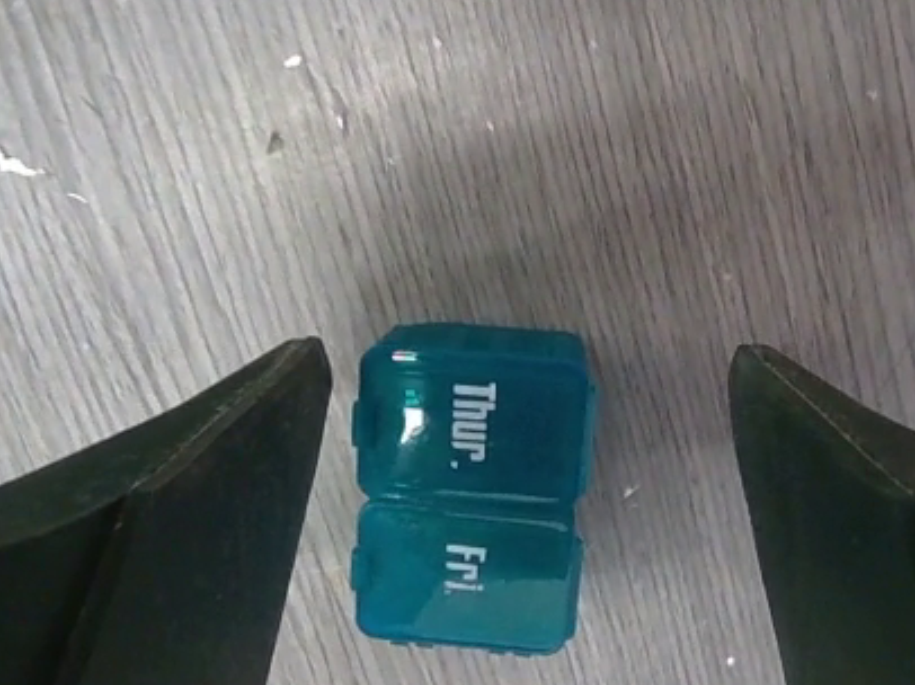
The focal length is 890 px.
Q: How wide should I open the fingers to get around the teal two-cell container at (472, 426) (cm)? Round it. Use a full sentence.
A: Edge to edge, the teal two-cell container at (472, 426) spans 4 centimetres.
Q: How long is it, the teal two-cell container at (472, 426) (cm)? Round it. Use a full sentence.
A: In the real world, the longest dimension of the teal two-cell container at (472, 426) is about 6 centimetres.
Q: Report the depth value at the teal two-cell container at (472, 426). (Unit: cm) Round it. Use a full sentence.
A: The scene depth at the teal two-cell container at (472, 426) is 15 centimetres.
